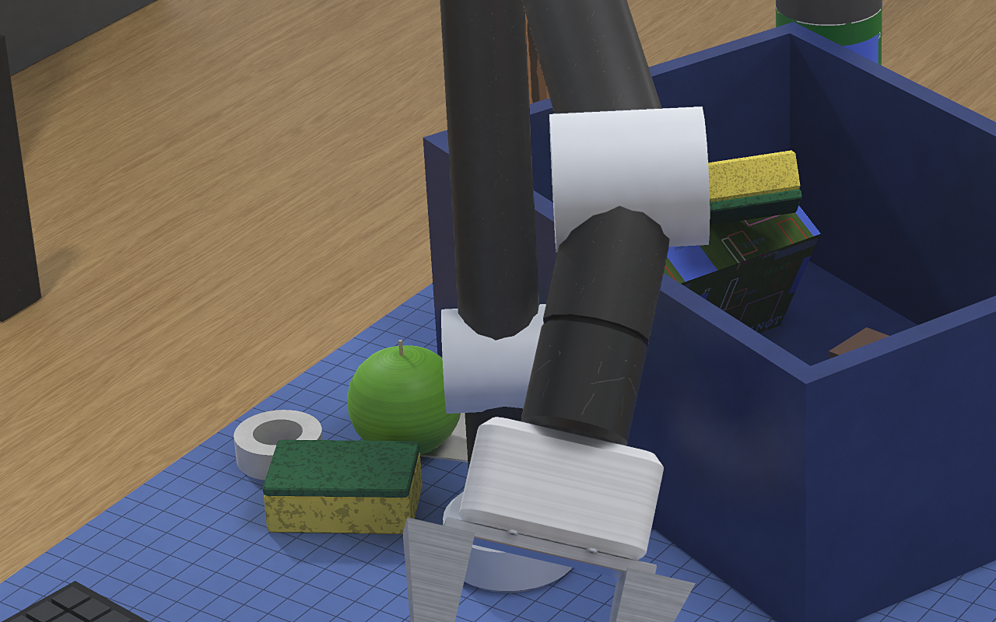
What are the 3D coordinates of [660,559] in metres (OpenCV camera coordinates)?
(0.097, 0.149, 1.749)

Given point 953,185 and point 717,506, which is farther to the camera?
point 953,185

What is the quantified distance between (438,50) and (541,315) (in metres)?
2.619

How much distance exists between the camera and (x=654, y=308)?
124.9 centimetres

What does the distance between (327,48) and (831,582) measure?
8.931 feet

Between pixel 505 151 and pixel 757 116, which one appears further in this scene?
pixel 757 116

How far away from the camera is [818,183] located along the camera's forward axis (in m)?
2.028

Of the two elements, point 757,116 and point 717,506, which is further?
point 757,116

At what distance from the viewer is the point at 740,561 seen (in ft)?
5.575

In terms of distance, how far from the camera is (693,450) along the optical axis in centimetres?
170.7

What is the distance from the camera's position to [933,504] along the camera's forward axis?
1.678 meters

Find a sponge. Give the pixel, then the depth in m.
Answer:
(342, 486), 1.777 m

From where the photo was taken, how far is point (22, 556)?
3122mm

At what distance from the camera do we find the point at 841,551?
165.1cm

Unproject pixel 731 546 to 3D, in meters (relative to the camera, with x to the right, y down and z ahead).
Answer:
(0.136, 0.138, 1.704)

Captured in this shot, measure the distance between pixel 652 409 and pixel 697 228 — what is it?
19.35 inches

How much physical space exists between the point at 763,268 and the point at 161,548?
43.3 cm

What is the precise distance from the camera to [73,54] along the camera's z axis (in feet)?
14.155
